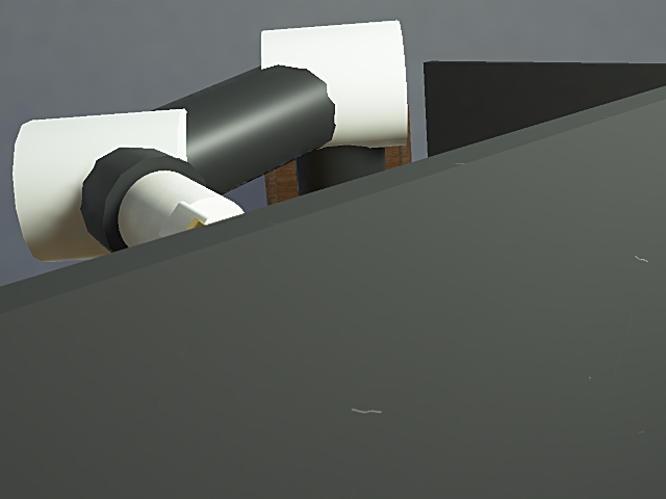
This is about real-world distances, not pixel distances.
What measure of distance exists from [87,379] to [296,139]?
0.499 metres

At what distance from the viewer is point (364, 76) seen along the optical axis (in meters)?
0.732

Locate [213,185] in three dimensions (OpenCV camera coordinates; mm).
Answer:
(-86, -46, 691)

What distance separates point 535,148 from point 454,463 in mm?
126

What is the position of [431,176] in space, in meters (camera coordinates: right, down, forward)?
(0.034, -0.025, 0.329)

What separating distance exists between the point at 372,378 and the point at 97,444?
10.7 cm

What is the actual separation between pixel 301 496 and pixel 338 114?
473 mm

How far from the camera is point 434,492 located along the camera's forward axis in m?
0.358

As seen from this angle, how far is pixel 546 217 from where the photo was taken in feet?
1.275

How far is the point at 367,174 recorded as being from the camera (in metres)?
0.796

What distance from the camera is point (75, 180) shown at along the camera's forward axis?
2.068 feet

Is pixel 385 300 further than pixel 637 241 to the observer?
No

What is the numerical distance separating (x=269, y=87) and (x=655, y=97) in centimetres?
32.8

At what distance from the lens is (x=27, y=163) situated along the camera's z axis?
24.92 inches

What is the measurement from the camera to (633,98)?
46.1 cm

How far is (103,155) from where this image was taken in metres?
0.633

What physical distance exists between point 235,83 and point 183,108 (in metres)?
0.049

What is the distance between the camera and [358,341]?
1.029 feet

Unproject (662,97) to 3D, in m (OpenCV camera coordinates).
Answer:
(0.158, -0.073, 0.458)
